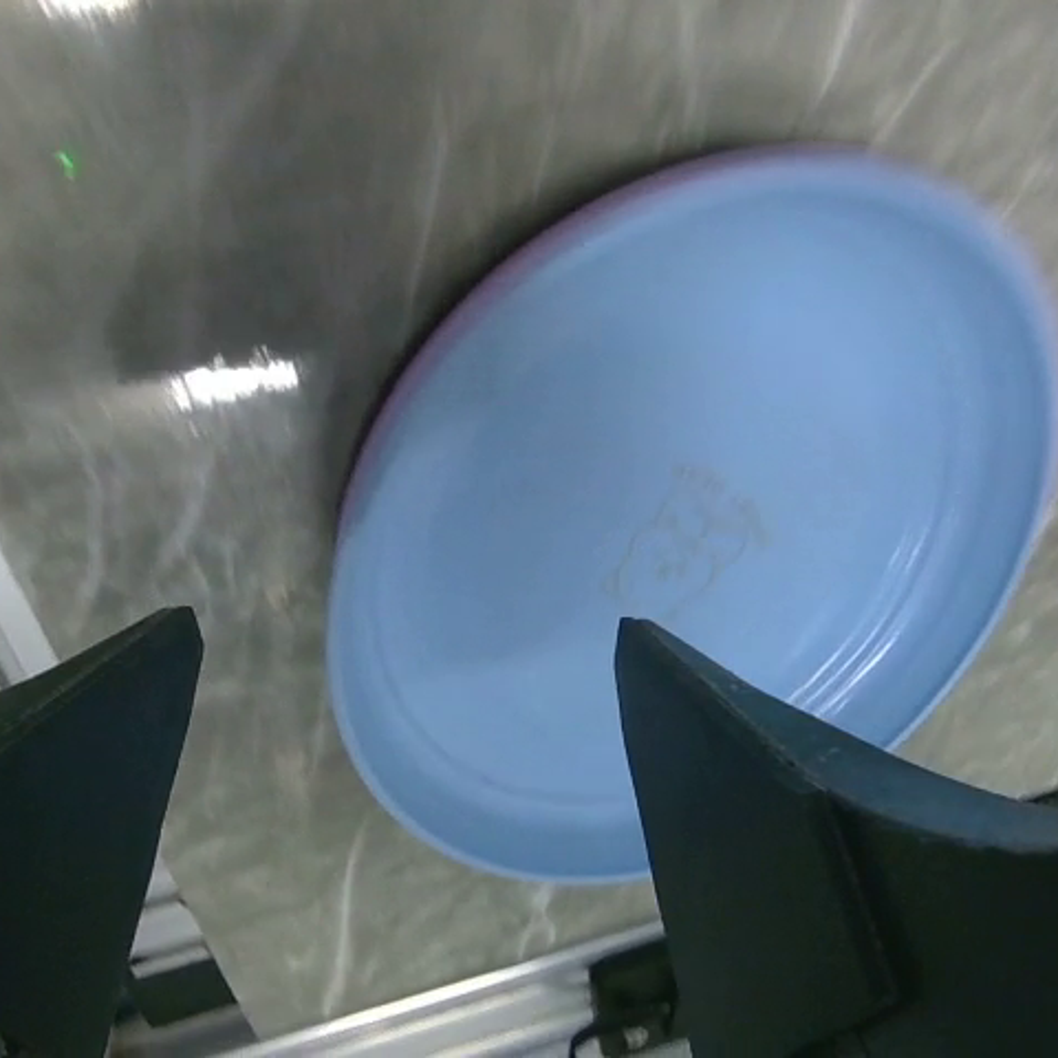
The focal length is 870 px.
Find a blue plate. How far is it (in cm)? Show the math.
Pixel: (748, 413)
Opposite edges: (334, 689), (1050, 313)
Size in the image = √((1050 − 334)² + (689 − 313)²) = 809 px
Physical size ≈ 20.1 cm
Distance from the camera = focal length × physical size ÷ size in the image = 870 × 20.1 ÷ 809 = 21.6 cm
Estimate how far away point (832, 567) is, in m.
0.261
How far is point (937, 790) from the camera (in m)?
0.078
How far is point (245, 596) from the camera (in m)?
0.244
